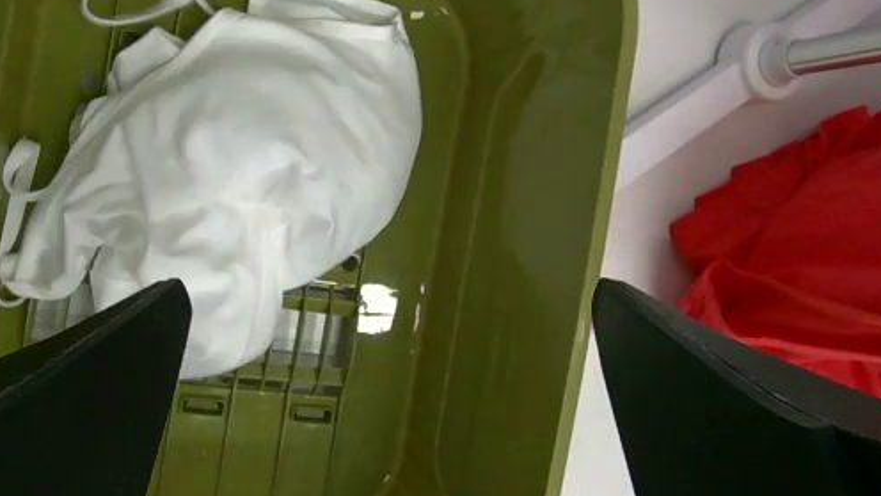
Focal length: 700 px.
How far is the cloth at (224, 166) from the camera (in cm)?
36.8
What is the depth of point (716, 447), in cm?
9.3
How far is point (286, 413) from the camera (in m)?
0.413
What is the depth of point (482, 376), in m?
0.358
